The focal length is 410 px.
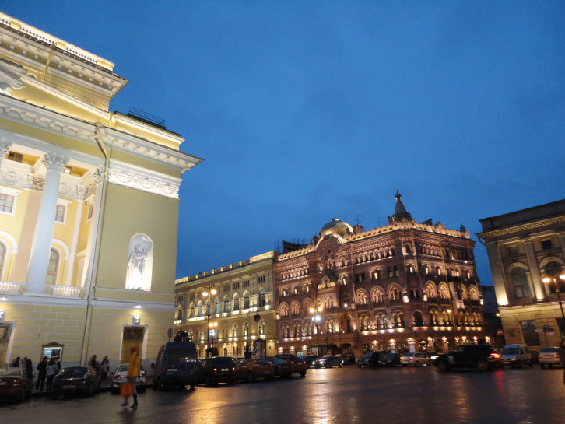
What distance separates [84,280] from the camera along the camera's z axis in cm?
2388

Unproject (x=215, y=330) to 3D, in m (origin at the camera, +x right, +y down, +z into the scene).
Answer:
(-12.25, 21.53, 74.31)

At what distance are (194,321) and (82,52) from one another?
59684 mm

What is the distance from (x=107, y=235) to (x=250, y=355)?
803 inches

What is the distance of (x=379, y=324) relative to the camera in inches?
2131

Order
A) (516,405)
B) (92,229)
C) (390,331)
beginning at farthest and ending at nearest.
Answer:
(390,331), (92,229), (516,405)

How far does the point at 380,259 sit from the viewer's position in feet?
184

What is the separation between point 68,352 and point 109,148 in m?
12.7

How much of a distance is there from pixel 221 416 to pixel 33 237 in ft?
62.5

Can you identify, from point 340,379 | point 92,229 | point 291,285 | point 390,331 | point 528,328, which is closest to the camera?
point 340,379

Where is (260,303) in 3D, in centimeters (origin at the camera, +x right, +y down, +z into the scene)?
(-378, 1551, 6956)

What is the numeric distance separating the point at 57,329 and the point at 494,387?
20896 mm

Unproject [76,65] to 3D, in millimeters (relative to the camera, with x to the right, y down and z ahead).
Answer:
(-14140, -10050, 28047)

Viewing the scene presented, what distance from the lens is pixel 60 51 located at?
87.5 ft

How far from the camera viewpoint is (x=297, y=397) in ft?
43.7

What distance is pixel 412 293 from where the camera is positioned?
52.2m

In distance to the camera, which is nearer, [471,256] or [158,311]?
[158,311]

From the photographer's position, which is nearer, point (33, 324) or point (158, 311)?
point (33, 324)

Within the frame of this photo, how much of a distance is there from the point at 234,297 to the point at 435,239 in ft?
118

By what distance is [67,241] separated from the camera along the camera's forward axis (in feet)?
90.4

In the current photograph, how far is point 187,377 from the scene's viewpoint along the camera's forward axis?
18.4 m

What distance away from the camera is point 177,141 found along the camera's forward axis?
31109mm

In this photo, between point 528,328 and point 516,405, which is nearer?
point 516,405
